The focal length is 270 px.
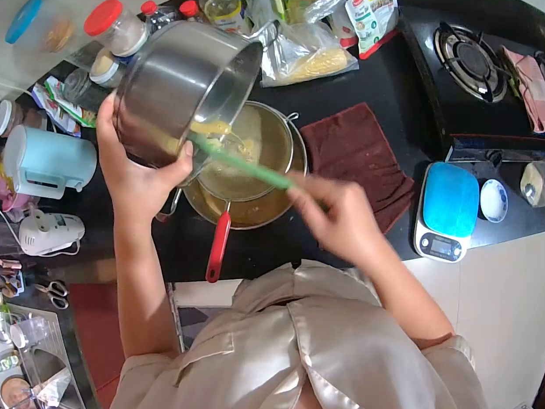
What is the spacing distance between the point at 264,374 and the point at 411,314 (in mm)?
209

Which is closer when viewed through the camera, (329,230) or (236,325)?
(236,325)

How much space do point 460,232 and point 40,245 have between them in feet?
3.316

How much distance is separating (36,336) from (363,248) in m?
1.211

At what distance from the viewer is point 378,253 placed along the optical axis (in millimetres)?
296

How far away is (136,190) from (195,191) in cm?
25.1

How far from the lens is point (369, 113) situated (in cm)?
55.0

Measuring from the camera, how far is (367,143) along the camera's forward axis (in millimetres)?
553

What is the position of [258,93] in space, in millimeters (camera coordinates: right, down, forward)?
(-45, -446, 1026)

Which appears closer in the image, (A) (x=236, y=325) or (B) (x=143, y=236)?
(A) (x=236, y=325)

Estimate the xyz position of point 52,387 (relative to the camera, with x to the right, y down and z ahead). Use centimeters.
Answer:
(-87.7, 74.6, 62.9)

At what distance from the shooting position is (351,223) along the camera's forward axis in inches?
11.29

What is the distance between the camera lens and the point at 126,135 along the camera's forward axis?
247mm

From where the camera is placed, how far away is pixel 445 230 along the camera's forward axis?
486 mm

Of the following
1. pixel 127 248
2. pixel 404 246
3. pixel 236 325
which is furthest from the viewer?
pixel 404 246

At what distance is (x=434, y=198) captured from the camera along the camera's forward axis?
0.496 meters

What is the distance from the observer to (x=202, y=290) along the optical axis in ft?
4.442

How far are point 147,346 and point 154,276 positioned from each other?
0.097 meters

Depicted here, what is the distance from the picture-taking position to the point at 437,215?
49.1 centimetres

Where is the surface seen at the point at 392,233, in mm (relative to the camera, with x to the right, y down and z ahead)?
(256, 55, 535)

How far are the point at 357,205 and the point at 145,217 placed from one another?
0.755ft

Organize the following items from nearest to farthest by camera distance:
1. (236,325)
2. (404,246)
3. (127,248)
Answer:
1. (236,325)
2. (127,248)
3. (404,246)
